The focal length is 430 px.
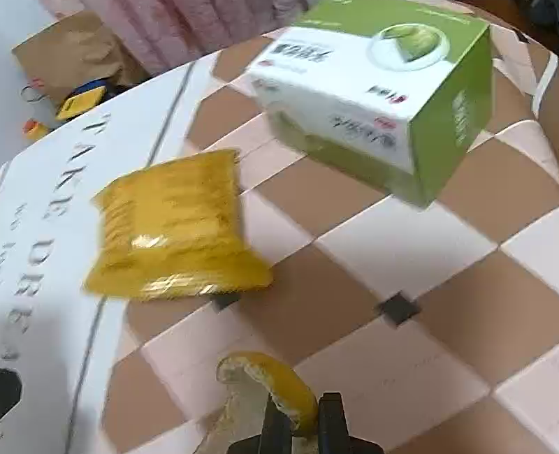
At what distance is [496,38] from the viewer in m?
0.251

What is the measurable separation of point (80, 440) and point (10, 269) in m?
0.167

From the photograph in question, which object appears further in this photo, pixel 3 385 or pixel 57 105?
pixel 57 105

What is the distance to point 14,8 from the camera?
83.9cm

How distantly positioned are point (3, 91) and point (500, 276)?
1.142 meters

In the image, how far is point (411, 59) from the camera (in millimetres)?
151

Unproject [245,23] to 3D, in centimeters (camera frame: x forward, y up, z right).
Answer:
(89.6, 46.2, -8.0)

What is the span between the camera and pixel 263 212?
219 millimetres

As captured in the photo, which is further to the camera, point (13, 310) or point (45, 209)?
point (45, 209)

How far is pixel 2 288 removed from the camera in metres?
0.290

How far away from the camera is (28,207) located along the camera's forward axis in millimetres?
324

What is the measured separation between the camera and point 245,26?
2.950 ft

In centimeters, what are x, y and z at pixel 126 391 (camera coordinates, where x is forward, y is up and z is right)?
(20.0, -8.1, -8.0)

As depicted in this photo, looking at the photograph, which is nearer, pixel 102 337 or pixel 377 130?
pixel 377 130

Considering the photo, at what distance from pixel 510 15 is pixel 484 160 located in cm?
91.4

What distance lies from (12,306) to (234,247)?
0.206m

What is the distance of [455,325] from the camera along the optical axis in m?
0.155
